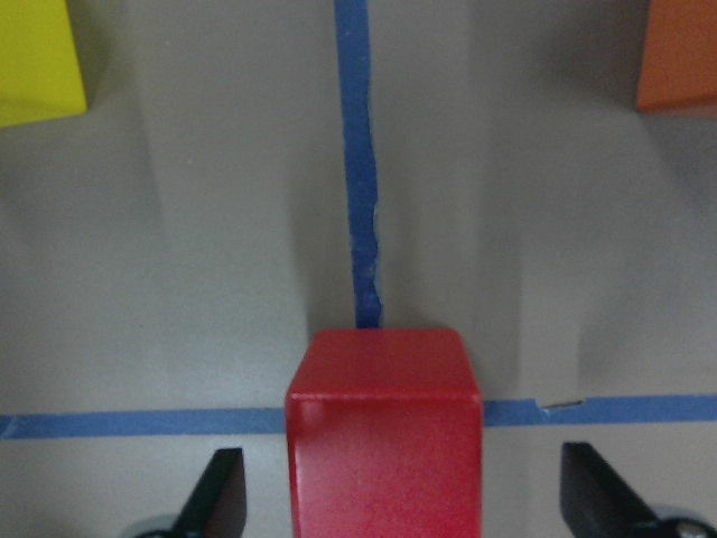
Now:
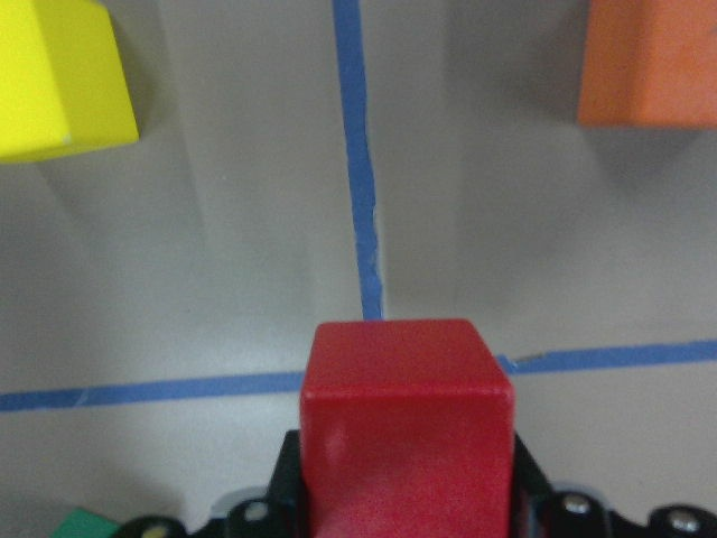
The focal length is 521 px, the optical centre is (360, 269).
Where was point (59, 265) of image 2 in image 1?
out of view
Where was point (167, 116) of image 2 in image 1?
[123, 82]
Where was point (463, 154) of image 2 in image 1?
[490, 142]
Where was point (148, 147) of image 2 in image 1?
[98, 121]
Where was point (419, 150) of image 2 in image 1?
[435, 136]
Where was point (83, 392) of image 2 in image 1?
[10, 422]
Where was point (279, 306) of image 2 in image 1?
[253, 326]
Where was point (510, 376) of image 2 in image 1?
[539, 426]
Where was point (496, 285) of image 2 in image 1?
[526, 310]
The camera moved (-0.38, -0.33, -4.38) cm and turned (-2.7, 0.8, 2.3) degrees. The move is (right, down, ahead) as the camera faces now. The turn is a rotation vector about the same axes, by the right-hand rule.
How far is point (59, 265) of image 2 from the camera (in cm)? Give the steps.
In image 1: out of view, so can't triangulate
Estimated depth ≈ 22.4 cm
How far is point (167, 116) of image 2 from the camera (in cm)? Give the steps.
In image 1: (123, 82)
Lens distortion: small
With the camera's turn undone = (123, 82) rotated by (2.7, -0.8, -2.3) degrees = (102, 63)
Parallax in x = 102 - 167 = -65 px
Pixels from centre = 102 - 360 = -258 px
Depth = (focal length · move right - pixels from centre · move ahead) / parallax = (521 · (-0.38) - (-258) · (-4.38)) / (-65) = (-197.98 - 1130.04) / (-65) = -1328.02 / (-65) = 20.4 cm
